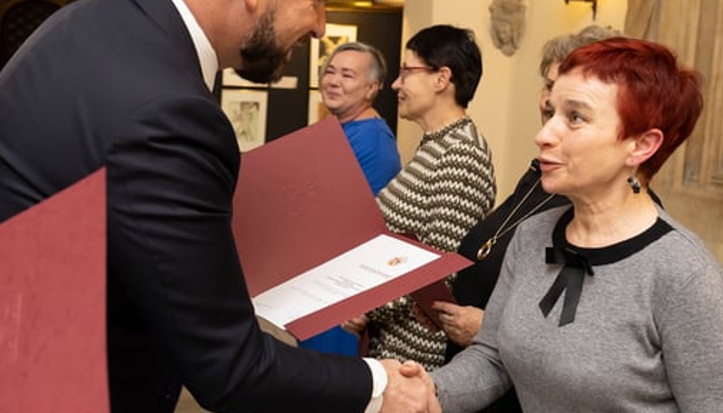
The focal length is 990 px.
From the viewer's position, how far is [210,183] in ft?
4.70

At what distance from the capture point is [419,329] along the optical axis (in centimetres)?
311

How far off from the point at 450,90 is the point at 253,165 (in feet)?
4.40

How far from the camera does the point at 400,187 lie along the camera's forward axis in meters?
3.20

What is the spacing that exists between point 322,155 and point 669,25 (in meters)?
2.97

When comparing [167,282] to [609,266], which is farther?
[609,266]

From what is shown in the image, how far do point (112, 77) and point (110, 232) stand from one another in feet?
0.76

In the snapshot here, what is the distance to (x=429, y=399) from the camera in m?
1.98

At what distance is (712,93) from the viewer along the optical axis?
4.54 metres

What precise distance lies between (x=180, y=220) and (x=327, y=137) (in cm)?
88

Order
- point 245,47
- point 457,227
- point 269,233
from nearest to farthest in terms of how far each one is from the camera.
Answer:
point 245,47 < point 269,233 < point 457,227

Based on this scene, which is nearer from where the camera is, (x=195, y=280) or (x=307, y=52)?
(x=195, y=280)

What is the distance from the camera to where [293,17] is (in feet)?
5.65

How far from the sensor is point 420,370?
1991 millimetres

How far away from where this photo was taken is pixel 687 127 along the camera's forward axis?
74.4 inches

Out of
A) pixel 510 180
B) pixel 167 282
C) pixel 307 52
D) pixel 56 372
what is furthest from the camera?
pixel 307 52

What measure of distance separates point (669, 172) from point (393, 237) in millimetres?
2897

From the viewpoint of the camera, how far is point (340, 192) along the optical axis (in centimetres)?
220

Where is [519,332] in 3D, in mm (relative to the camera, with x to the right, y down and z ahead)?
(304, 242, 1880)

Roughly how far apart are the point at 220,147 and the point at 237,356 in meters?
0.32

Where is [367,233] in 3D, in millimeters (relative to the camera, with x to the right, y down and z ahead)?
(15, 61, 2213)

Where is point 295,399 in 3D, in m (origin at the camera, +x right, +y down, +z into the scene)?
(-0.11, 0.32, 1.61)
